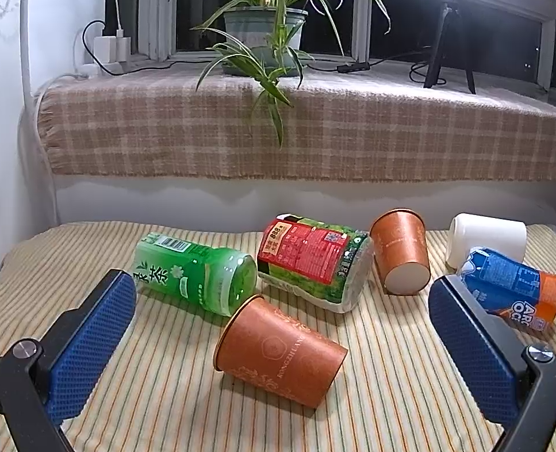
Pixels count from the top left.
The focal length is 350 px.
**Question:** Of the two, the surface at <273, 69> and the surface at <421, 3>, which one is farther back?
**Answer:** surface at <421, 3>

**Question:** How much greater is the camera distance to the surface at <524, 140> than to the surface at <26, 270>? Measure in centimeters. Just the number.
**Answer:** 11.8

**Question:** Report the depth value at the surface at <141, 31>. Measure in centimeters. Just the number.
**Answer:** 96.7

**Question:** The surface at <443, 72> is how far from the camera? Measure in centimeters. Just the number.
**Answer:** 110.2

